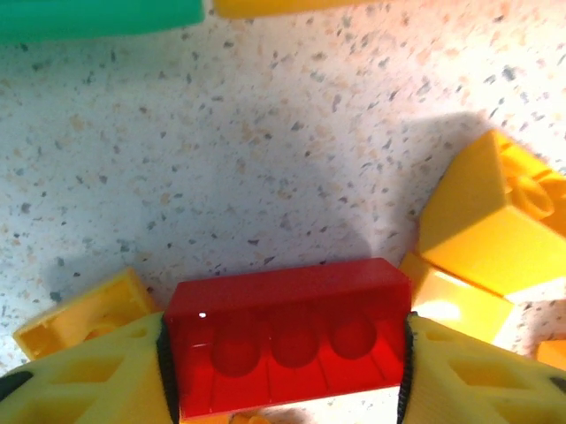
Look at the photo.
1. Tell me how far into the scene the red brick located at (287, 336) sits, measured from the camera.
The red brick located at (287, 336) sits about 8.5 cm away.
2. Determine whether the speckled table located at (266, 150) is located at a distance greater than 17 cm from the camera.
No
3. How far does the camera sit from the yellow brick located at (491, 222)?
About 8.4 cm.
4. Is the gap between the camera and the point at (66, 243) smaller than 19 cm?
Yes
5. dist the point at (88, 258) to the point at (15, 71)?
I get 5.5 cm.
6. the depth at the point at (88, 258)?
The point at (88, 258) sits about 10.4 cm away.
